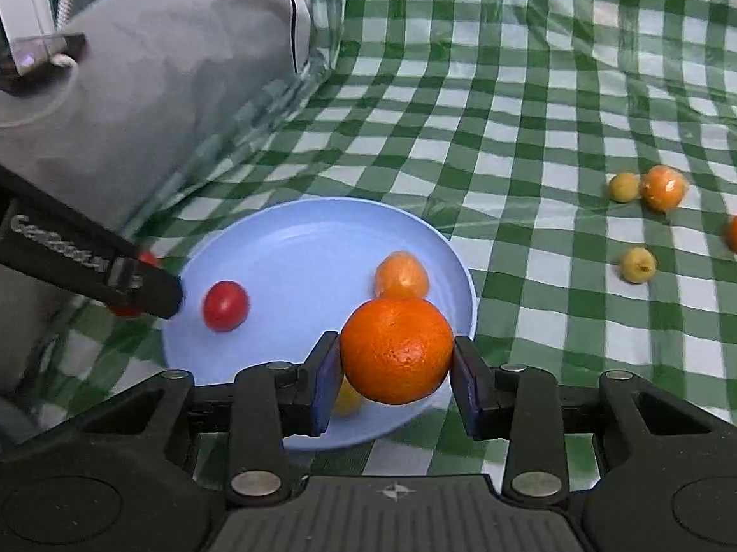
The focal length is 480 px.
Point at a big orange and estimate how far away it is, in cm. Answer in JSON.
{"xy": [395, 342], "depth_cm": 12.6}
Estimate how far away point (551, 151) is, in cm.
43.3
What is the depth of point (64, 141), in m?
0.28
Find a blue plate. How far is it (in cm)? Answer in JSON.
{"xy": [304, 259], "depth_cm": 33.6}
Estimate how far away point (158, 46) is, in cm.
36.0
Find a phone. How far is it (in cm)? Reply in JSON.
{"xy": [17, 67], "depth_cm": 27.0}
